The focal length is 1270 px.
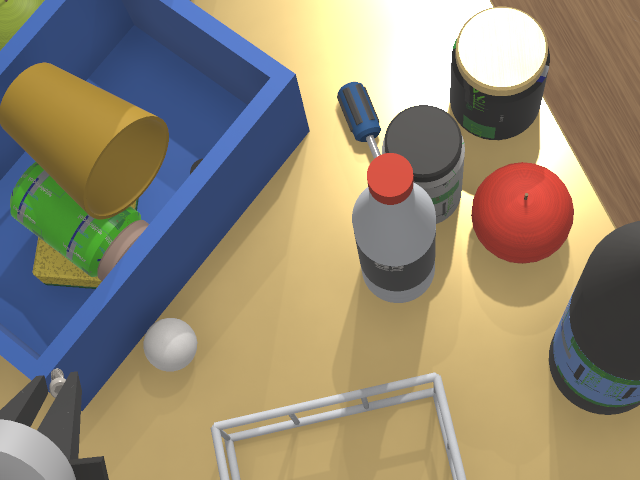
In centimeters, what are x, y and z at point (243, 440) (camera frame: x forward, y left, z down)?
(100.8, 6.1, 16.0)

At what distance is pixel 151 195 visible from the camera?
1070mm

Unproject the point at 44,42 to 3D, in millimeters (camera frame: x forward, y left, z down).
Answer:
(1008, 219, -157)

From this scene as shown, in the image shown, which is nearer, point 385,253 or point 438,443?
point 385,253

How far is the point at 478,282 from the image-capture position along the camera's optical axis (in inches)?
40.49

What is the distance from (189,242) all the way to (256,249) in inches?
3.02

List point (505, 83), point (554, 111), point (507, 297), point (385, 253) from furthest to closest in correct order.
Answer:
point (554, 111), point (507, 297), point (505, 83), point (385, 253)

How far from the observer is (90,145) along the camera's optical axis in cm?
90.7

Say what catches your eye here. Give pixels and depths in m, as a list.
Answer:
- jar (430, 153): 0.933 m
- cup (79, 136): 0.913 m

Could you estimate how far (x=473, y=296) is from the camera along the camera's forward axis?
1.03m

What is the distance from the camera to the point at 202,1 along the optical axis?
112.0 centimetres

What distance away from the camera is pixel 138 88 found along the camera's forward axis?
1.10 meters

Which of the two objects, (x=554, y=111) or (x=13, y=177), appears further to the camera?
(x=554, y=111)

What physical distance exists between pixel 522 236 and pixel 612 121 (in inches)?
35.97

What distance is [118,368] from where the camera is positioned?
103.3 centimetres

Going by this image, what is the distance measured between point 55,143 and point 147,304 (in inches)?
6.07

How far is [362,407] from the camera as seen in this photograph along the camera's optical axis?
3.281 ft

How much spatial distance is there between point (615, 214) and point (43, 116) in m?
1.06
